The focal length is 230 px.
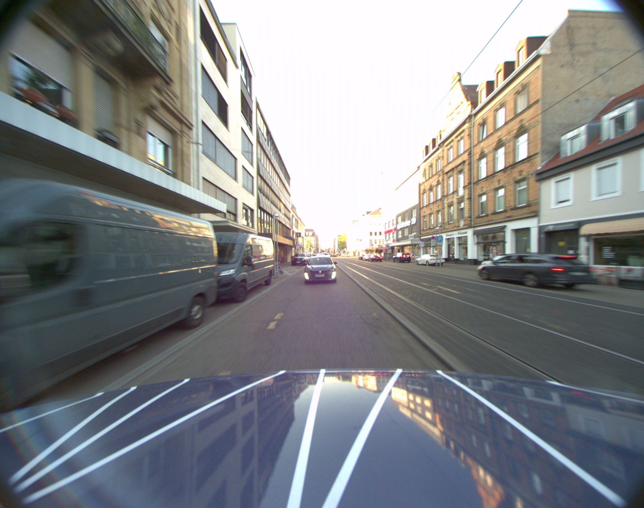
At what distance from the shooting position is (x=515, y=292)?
8.65 meters

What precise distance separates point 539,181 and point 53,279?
82.5 feet

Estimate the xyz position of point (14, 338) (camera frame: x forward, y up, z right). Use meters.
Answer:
(1.94, -0.70, -2.65)

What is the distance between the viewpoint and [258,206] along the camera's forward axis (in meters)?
23.0

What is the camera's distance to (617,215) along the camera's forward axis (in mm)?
12666

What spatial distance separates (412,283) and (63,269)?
37.7 feet

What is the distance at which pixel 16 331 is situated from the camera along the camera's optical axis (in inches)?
77.2

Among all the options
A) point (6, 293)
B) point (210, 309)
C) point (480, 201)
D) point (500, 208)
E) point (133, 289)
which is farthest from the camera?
point (480, 201)

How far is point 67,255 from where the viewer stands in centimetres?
253

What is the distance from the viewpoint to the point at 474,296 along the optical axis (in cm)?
803

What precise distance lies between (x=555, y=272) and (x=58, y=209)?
13088 mm

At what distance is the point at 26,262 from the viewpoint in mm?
2188

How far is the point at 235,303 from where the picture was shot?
718 centimetres

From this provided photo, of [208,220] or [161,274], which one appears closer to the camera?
[161,274]

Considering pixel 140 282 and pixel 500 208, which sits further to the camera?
pixel 500 208

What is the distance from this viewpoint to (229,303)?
6918 mm

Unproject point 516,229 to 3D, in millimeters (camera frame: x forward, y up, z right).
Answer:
(19230, 2328, 16448)

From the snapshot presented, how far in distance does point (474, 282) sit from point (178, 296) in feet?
40.8

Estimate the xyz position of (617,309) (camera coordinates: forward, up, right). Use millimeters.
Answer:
(5989, -1407, 7799)

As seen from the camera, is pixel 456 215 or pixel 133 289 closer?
pixel 133 289

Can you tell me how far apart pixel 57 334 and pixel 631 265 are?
72.1ft

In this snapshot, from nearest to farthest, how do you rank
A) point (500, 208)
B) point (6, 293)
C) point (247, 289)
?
point (6, 293)
point (247, 289)
point (500, 208)

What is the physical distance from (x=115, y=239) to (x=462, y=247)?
3163 centimetres
